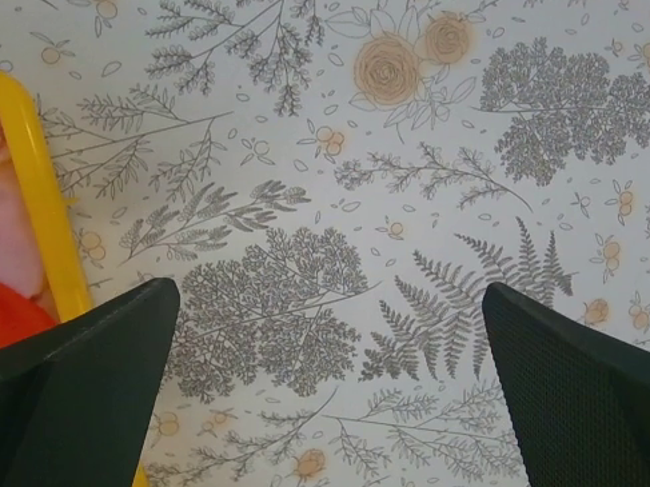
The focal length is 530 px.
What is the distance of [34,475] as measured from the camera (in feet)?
0.27

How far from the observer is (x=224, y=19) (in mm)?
276

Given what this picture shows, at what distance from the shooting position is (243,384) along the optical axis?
319 mm

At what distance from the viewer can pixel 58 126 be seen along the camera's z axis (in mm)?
270

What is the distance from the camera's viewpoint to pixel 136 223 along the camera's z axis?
11.34 inches

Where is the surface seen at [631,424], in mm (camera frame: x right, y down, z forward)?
(44, 26, 75)

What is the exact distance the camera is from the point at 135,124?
278mm

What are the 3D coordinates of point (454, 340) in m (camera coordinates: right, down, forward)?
(0.084, 0.063, 0.342)

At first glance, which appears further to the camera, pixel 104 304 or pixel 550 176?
pixel 550 176

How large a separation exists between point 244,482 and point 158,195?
0.19 metres

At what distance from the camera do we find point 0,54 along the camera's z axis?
10.19 inches

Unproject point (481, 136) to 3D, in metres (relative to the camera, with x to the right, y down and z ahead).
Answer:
(0.096, -0.065, 0.317)

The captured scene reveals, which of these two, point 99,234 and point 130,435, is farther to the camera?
point 99,234

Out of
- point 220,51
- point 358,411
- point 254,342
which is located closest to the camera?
point 220,51

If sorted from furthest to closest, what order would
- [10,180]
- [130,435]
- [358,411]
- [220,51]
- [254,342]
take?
[358,411] → [254,342] → [220,51] → [10,180] → [130,435]

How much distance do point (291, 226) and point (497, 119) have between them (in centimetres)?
14.2

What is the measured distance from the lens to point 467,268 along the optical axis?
1.094 ft

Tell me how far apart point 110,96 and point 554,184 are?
0.27 metres

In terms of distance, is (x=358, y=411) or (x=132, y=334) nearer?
(x=132, y=334)

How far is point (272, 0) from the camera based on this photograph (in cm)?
27.8

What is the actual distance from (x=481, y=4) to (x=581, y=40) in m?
0.07

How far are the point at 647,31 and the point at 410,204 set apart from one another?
192 mm

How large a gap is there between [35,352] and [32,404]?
0.040ft
